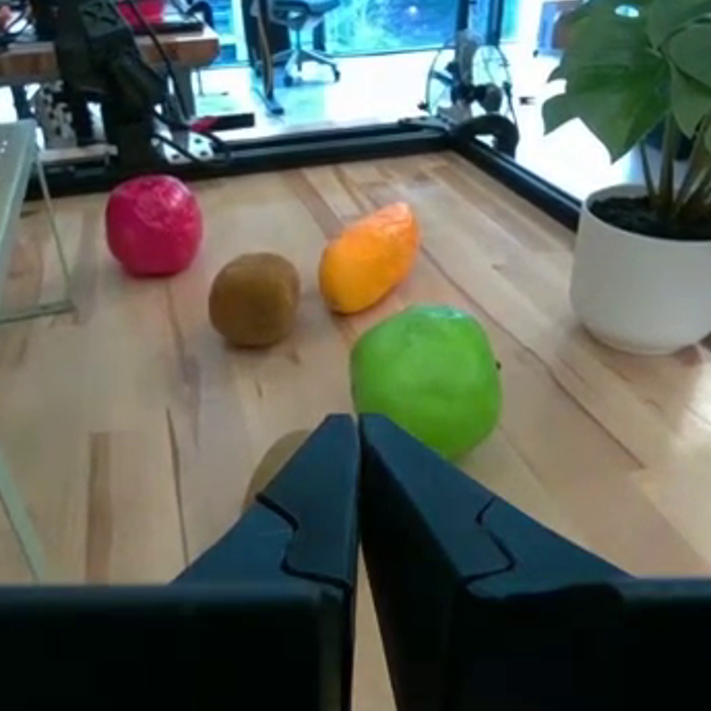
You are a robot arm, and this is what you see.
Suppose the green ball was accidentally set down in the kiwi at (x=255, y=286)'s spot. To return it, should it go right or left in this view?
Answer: right
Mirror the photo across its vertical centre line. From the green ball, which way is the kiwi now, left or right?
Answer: right
